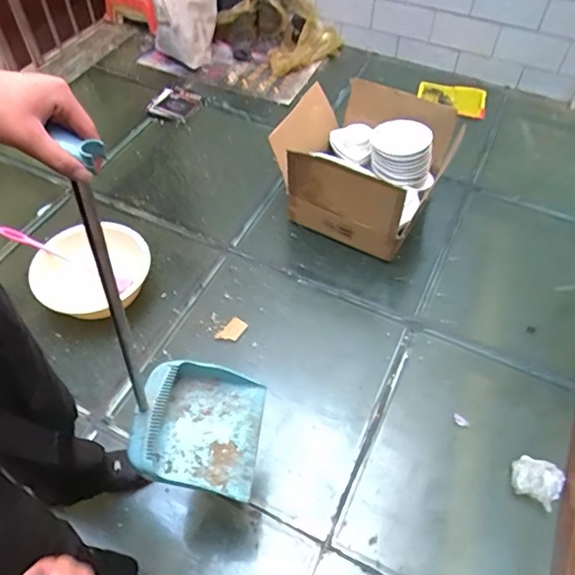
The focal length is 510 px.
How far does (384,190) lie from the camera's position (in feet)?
4.885

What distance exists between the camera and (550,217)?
185.2 cm

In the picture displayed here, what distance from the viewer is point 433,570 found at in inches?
46.00

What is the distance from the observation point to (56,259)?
4.982 feet

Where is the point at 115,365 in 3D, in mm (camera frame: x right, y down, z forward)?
(-486, 221, 1443)

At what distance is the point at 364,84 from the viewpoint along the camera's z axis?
6.108ft

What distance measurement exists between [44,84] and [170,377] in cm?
67.2

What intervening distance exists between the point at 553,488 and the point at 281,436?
682mm

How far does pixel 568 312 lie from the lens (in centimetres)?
160.9

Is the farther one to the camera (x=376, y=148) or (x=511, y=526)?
(x=376, y=148)

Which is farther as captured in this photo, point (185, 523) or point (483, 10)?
point (483, 10)

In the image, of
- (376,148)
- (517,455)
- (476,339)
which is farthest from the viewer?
(376,148)

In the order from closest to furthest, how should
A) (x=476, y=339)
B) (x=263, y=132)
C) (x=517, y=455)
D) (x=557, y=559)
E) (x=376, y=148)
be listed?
(x=557, y=559) → (x=517, y=455) → (x=476, y=339) → (x=376, y=148) → (x=263, y=132)

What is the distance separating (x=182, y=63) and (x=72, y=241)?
1.259 meters

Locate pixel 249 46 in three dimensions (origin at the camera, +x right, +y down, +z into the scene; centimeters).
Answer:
(-18.4, -118.2, 249.7)

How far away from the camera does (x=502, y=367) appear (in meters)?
1.503

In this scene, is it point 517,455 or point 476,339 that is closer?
point 517,455

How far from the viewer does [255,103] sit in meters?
2.227

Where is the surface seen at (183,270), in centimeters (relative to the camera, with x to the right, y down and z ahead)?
(-34.2, -5.5, 167.8)

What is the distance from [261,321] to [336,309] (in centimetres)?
24.1

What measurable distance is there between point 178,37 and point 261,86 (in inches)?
16.87

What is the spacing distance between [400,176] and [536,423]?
865mm

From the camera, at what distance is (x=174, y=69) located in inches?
95.07
